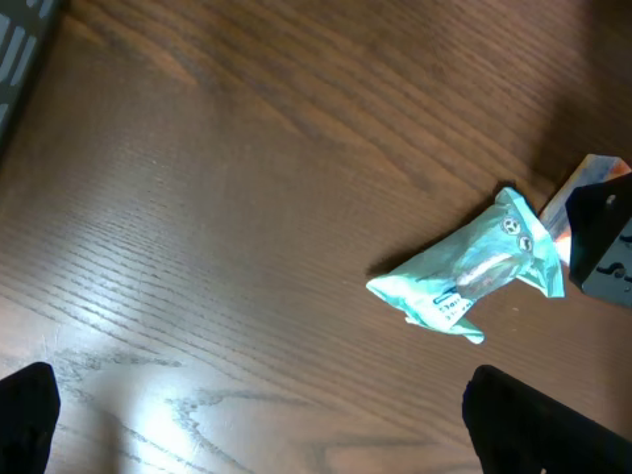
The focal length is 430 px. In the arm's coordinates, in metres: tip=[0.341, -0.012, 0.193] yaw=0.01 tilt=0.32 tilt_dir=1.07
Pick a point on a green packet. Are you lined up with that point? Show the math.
Green packet: at (499, 250)
Going straight down, the gripper lands at: (210, 234)
Gap right in the image ≈ 0.188 m
Gap up in the image ≈ -0.006 m
Image right, in the arm's axes = (cos(yaw), sin(yaw)) = (cos(0.01), sin(0.01)) = (1.000, 0.010)
Image up, in the arm's axes = (-sin(yaw), cos(yaw)) = (-0.010, 1.000)
Move = gap right * image right + gap up * image up = 0.188 * (1.000, 0.010) + (-0.006) * (-0.010, 1.000) = (0.188, -0.004) m
New position = tip + move = (0.341, -0.012) + (0.188, -0.004) = (0.529, -0.016) m
Distance to move = sqrt(0.188^2 + (-0.004)^2) = 0.188 m
Lined up (within 0.02 m)? 0.188 >= 0.02, so no
